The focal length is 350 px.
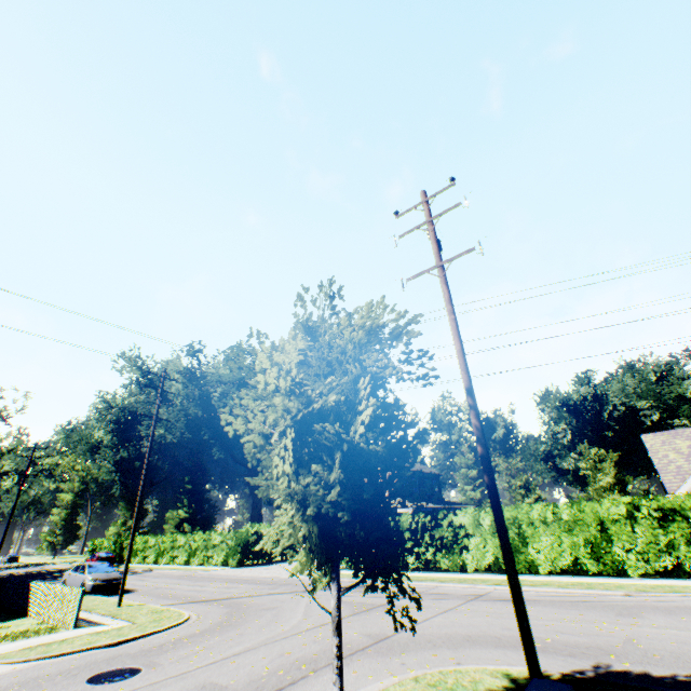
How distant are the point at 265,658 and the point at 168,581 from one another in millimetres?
20723

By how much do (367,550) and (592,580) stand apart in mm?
15636

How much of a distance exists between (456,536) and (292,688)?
5167mm

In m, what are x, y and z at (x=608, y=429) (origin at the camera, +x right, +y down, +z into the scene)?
(42.66, 13.58, 56.06)

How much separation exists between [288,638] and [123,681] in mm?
4138

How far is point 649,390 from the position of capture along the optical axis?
5856 cm

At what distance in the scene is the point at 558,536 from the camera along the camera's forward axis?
59.8 feet

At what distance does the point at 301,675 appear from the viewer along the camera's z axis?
24.7 feet

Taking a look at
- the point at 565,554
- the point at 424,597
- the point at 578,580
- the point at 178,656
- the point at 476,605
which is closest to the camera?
the point at 178,656

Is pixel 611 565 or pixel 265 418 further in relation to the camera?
pixel 611 565

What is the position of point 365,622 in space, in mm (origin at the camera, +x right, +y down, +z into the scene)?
(645, 8949, 11164)

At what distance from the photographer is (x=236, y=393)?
61.3m

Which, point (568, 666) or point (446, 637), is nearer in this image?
point (568, 666)

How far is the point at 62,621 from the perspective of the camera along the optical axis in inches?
521

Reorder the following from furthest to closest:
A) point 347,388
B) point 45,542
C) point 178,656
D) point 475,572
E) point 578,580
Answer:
1. point 45,542
2. point 475,572
3. point 578,580
4. point 178,656
5. point 347,388

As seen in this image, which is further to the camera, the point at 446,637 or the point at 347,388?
the point at 446,637

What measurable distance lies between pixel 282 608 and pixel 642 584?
46.8 feet

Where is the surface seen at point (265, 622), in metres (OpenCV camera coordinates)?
(-2.78, 9.56, 11.93)

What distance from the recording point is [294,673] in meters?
7.67

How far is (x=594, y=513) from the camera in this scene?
16359 mm

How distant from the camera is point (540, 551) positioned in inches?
686

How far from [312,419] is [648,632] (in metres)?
10.8

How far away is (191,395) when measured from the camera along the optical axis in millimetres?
62219
